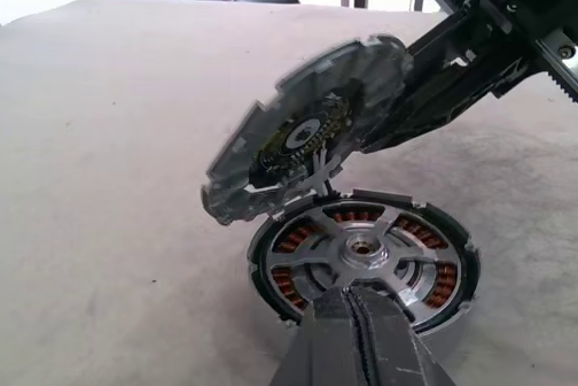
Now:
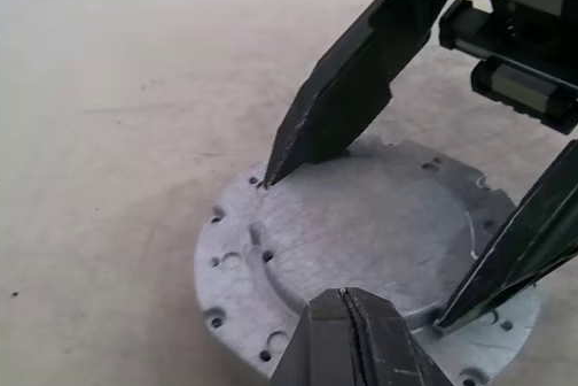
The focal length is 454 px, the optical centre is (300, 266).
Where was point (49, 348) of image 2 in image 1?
[175, 314]
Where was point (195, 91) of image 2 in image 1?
hidden
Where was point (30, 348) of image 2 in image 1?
[161, 314]
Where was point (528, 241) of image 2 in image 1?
moved
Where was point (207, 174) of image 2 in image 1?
hidden
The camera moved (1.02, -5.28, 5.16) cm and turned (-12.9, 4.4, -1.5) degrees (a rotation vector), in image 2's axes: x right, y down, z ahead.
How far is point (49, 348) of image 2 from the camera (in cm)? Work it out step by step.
Same point in image 1: (175, 314)
Lens distortion: small
With the camera's turn undone = (175, 314) rotated by (12.9, -4.4, 1.5) degrees = (136, 207)
Parallax in y = 207 − 348 = -141 px
Pixels from centre = 207 − 266 = -59 px
Depth = (focal length × move down − pixels from centre × move ahead) ÷ parallax = (454 × (-5.28) − (-59) × 5.16) ÷ (-141) = (-2397.12 − (-304.44)) ÷ (-141) = -2092.68 ÷ (-141) = 14.8 cm
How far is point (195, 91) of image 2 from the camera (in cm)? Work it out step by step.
Same point in image 1: hidden, so can't triangulate
Depth ≈ 23.1 cm
